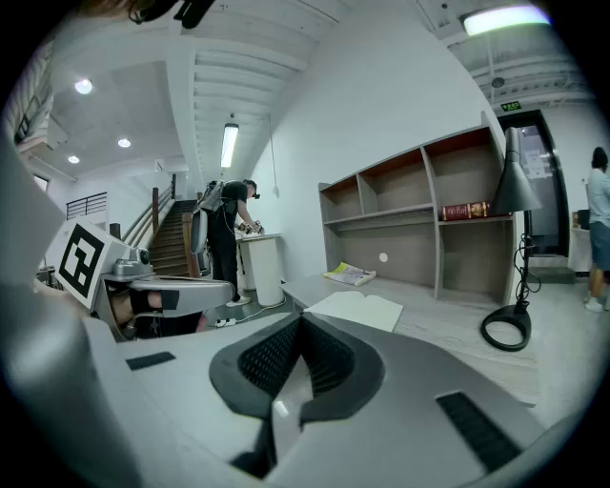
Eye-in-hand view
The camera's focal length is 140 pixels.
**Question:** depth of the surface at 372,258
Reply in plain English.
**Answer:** I'd estimate 79 cm.

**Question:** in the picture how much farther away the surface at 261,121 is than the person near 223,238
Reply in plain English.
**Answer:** That's about 76 cm.

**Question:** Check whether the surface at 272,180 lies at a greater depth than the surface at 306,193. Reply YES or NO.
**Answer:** YES

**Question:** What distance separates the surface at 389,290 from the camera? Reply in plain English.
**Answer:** It's about 57 cm away.

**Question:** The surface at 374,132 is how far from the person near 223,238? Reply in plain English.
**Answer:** Best guess: 143 cm.

